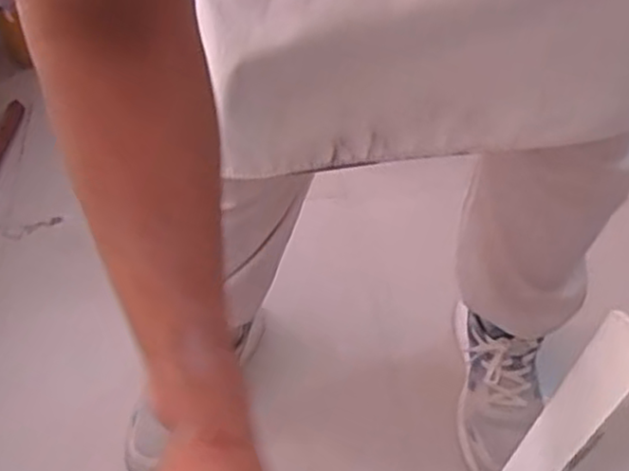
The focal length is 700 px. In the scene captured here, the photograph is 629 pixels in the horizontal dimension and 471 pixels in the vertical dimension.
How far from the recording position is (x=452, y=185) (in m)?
1.235

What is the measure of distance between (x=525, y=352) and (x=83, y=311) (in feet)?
2.299

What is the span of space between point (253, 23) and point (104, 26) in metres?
0.214

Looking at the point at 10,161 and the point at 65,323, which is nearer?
the point at 65,323

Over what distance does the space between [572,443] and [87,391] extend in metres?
0.859

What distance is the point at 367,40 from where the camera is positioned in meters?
0.537

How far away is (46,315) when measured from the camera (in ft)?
3.729

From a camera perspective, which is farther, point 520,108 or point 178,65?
point 520,108

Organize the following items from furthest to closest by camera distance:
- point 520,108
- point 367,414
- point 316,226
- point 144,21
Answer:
point 316,226
point 367,414
point 520,108
point 144,21

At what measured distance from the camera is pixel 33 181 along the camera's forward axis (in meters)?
1.298

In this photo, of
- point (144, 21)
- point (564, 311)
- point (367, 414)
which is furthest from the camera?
point (367, 414)

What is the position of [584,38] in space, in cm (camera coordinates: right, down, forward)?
(20.1, -14.9, 55.0)

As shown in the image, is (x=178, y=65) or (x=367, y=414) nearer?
(x=178, y=65)

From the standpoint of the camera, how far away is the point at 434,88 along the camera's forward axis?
0.582m

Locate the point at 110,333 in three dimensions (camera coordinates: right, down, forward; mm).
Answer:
(-354, 169, 1178)

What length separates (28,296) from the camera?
1.146 m

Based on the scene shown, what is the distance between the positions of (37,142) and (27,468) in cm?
66.9

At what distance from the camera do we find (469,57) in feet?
1.827

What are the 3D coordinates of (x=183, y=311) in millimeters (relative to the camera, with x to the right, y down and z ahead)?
(-74, 43, 389)

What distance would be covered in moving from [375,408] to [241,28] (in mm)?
696

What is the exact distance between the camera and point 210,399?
1.312ft

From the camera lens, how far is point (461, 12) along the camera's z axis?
1.713 feet

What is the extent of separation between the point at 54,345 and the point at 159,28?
2.923 ft
